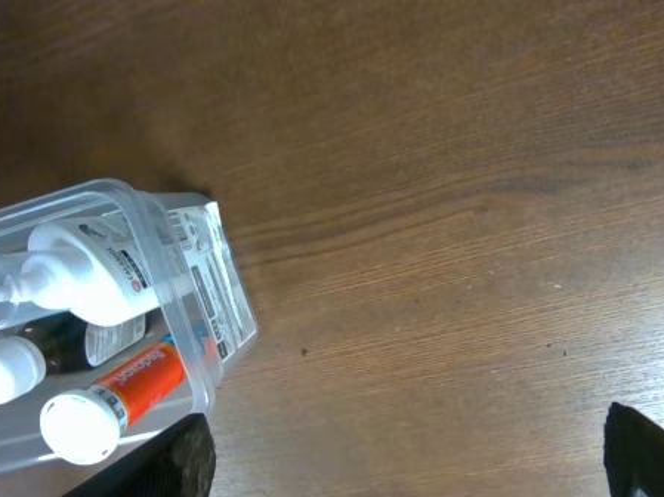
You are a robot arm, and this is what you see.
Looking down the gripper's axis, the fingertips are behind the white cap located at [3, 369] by 11.6 cm.
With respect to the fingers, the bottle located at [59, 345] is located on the left.
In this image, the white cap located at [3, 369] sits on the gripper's left.
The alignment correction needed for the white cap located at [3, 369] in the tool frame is 18.8 cm to the left and 7.1 cm down.
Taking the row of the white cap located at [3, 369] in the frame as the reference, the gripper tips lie below it.
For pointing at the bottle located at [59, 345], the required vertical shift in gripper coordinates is down.
